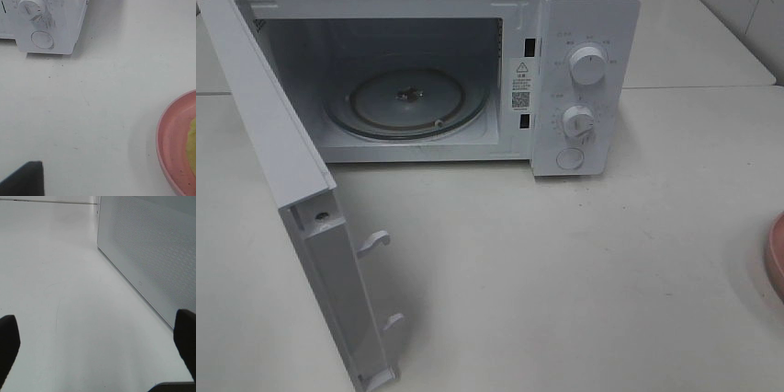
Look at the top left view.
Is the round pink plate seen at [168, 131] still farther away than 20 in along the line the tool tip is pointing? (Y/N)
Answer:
N
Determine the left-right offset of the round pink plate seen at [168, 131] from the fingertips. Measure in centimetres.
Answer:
5.8 right
